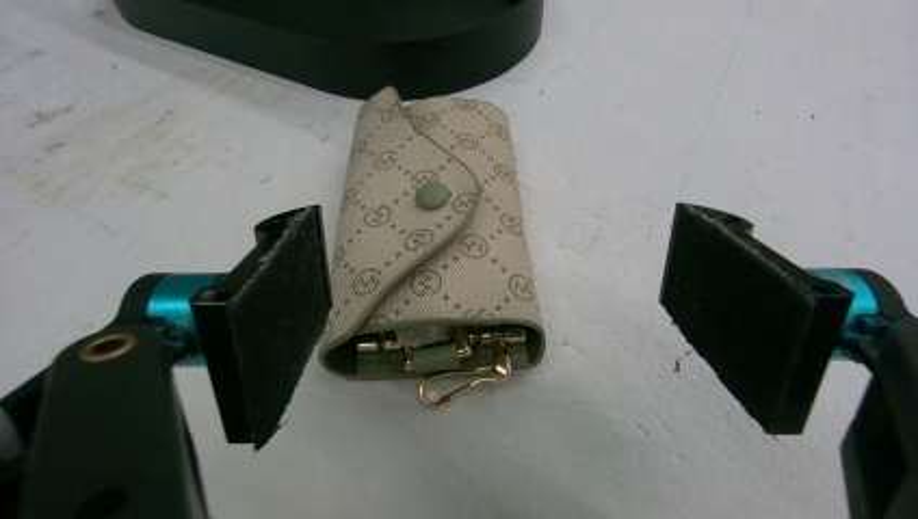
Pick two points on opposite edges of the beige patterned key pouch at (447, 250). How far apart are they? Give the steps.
True span ≈ 5.7 cm
Edge pixels: (339, 238), (528, 260)
Apparent span = √((528 − 339)² + (260 − 238)²) = 190 px
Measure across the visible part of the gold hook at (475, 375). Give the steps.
True span ≈ 2.7 cm
Edge pixels: (420, 398), (509, 362)
Apparent span = √((509 − 420)² + (398 − 362)²) = 96 px
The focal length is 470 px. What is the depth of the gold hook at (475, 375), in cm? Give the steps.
Distance = focal length × true span / apparent span = 470 × 2.7 / 96 = 13.2 cm
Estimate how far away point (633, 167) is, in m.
0.19
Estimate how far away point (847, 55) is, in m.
0.24
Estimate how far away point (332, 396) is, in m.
0.14
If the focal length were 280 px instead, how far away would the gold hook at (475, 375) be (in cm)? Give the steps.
Distance = focal length × true span / apparent span = 280 × 2.7 / 96 = 7.9 cm
